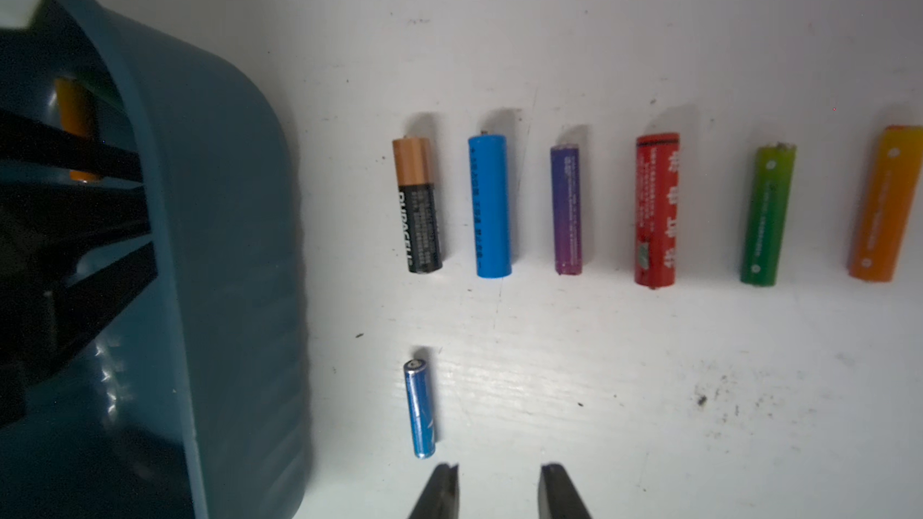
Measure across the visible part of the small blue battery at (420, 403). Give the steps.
Physical size: about 4.5 cm
Edge pixels: (415, 358), (427, 457)
Size in pixels = sqrt((427 - 415)^2 + (457 - 358)^2) = 100 px
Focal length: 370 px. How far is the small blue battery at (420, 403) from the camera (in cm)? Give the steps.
Depth = focal length * physical size / size in pixels = 370 * 4.5 / 100 = 16.6 cm
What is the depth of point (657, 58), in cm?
12.1
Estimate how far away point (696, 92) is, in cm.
12.1
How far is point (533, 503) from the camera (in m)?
0.174
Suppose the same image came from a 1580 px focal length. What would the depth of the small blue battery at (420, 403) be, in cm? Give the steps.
Depth = focal length * physical size / size in pixels = 1580 * 4.5 / 100 = 71.1 cm
